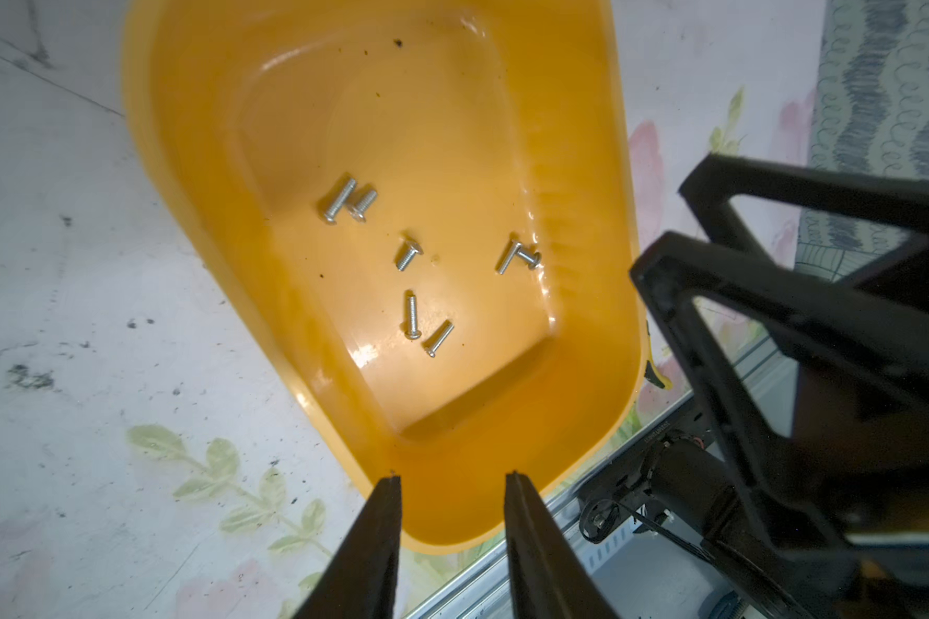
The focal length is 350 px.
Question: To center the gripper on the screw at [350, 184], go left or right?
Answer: Left.

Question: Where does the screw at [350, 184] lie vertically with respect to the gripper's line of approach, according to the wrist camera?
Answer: Up 5.8 centimeters.

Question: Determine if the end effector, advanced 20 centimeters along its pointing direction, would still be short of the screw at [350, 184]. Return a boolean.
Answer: False

